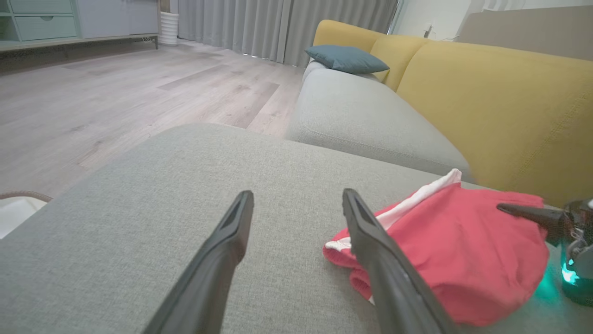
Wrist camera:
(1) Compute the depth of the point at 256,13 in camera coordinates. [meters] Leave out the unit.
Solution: 3.157
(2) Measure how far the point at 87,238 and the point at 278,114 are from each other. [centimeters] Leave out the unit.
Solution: 148.1
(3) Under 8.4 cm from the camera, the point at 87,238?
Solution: No
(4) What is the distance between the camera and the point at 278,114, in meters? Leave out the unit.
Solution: 1.596
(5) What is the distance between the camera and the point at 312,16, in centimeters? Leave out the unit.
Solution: 313.9
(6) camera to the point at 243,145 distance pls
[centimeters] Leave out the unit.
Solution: 39.7
